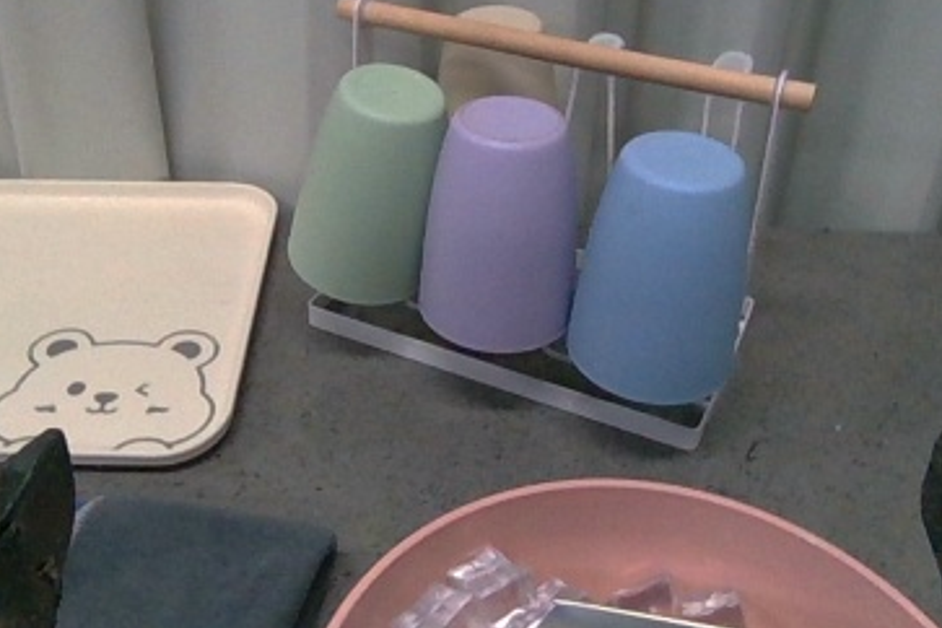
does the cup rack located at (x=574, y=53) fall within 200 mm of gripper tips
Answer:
No.
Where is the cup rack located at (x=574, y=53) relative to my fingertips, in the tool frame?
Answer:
Right: 82 mm, down: 114 mm, forward: 418 mm.
